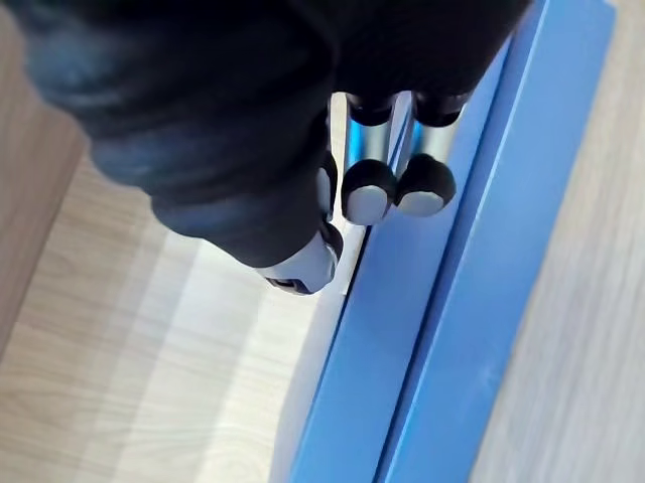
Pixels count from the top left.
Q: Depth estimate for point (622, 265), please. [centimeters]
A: ~13.2 cm
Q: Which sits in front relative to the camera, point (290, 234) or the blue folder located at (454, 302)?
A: point (290, 234)
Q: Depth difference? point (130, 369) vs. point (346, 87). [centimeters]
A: ~20.9 cm
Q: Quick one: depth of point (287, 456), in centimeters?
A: ~14.8 cm
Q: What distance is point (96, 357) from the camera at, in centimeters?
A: ~28.6 cm
